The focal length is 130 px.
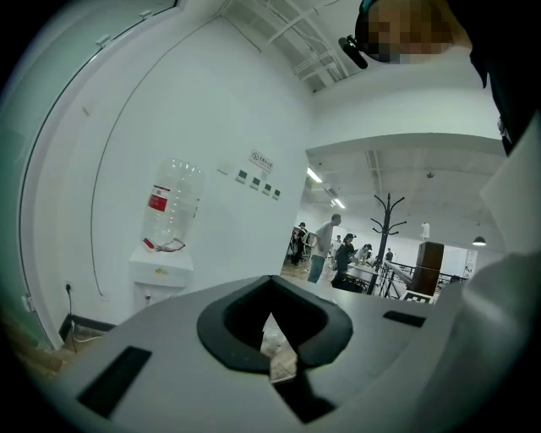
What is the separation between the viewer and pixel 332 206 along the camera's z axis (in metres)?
5.456

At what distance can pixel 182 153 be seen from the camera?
0.671m

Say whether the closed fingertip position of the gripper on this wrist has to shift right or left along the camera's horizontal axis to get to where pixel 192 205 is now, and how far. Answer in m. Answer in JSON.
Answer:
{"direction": "left", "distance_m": 0.399}

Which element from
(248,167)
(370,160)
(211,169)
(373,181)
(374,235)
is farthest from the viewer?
(374,235)

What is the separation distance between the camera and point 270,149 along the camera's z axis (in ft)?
3.738

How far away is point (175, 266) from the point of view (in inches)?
18.82

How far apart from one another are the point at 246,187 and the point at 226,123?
531 mm

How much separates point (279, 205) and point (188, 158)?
0.891 meters

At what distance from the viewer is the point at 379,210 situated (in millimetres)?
4828

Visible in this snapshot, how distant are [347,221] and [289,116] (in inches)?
222.77

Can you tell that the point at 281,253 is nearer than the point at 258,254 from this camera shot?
No

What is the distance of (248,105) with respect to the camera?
0.928m

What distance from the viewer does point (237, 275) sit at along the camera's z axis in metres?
1.023

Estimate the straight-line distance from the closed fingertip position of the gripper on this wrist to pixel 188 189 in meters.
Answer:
0.614

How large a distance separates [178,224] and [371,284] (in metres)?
1.588

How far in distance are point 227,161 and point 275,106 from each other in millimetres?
886

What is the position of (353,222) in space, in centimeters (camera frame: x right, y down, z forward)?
(385.9, 36.8, 536.1)

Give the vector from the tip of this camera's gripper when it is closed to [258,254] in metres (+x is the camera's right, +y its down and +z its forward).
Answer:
(-0.130, 0.323, 1.053)

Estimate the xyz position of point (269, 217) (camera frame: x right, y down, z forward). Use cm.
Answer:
(-1.9, 2.7, 121.4)

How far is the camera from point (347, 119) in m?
1.165

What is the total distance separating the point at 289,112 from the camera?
127.1cm

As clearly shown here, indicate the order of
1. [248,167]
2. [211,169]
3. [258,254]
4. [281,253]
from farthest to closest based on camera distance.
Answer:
[281,253]
[258,254]
[248,167]
[211,169]

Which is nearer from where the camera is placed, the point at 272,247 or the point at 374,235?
the point at 272,247

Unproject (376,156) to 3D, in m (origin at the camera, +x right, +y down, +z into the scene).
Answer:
(2.873, -1.589, 2.718)

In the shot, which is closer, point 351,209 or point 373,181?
point 373,181

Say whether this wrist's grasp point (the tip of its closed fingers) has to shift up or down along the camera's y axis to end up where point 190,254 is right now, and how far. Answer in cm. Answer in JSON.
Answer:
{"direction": "down", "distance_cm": 22.0}

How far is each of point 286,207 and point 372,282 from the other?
116.0 centimetres
